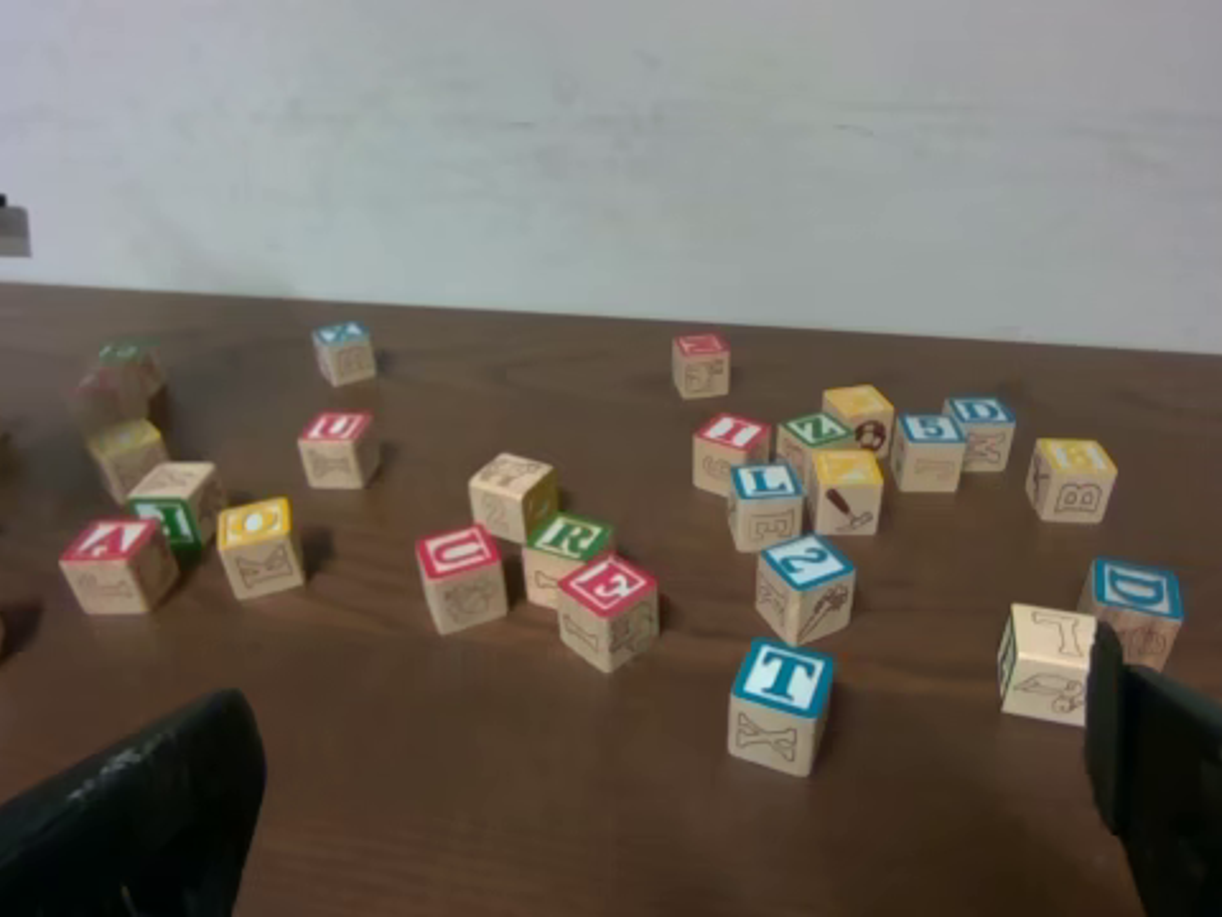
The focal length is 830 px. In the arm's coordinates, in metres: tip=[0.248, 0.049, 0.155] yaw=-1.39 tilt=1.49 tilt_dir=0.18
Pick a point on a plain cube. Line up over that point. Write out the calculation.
Plain cube: at (1045, 645)
Where the gripper would land: below the picture
Gap right in the picture ≈ 0.135 m
Gap up in the picture ≈ 0.159 m
Picture right, in the arm's axes = (cos(yaw), sin(yaw)) = (cos(-1.39), sin(-1.39)) = (0.180, -0.984)
Picture up, in the arm's axes = (-sin(yaw), cos(yaw)) = (0.984, 0.180)
Move = gap right × picture right + gap up × picture up = 0.135 × (0.180, -0.984) + 0.159 × (0.984, 0.180) = (0.181, -0.104) m
New position = tip + move = (0.248, 0.049) + (0.181, -0.104) = (0.429, -0.055) m
Length of the move = √(0.181² + (-0.104)²) = 0.209 m
Lined up before moving (within 0.02 m)? 0.209 ≥ 0.02, so no
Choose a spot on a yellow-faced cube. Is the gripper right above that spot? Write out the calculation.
Yellow-faced cube: at (1073, 469)
Where the gripper would land: below the picture
Gap right in the picture ≈ 0.194 m
Gap up in the picture ≈ 0.277 m
Picture right, in the arm's axes = (cos(yaw), sin(yaw)) = (cos(-1.39), sin(-1.39)) = (0.180, -0.984)
Picture up, in the arm's axes = (-sin(yaw), cos(yaw)) = (0.984, 0.180)
Move = gap right × picture right + gap up × picture up = 0.194 × (0.180, -0.984) + 0.277 × (0.984, 0.180) = (0.307, -0.141) m
New position = tip + move = (0.248, 0.049) + (0.307, -0.141) = (0.555, -0.092) m
Length of the move = √(0.307² + (-0.141)²) = 0.338 m
Lined up (within 0.02 m)? 0.338 ≥ 0.02, so no
